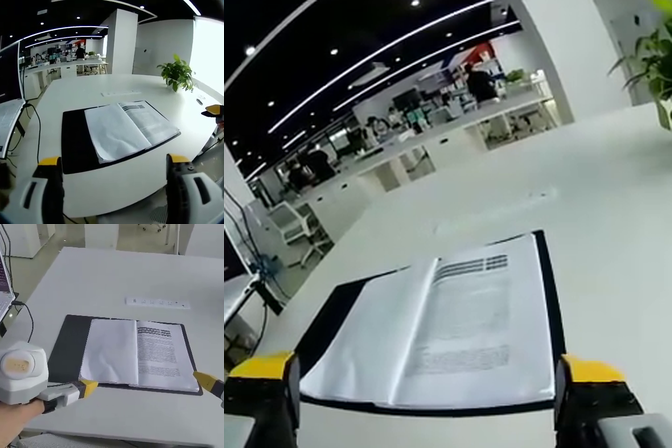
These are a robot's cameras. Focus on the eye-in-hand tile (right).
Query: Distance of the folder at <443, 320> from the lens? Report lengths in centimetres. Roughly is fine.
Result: 37
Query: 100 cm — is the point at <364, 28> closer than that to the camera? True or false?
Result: false
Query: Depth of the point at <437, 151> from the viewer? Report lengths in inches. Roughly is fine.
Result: 100
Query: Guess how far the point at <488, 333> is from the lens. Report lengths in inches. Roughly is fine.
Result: 12
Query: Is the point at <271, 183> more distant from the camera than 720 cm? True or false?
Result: false
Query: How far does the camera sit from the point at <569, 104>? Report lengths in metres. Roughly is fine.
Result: 2.44
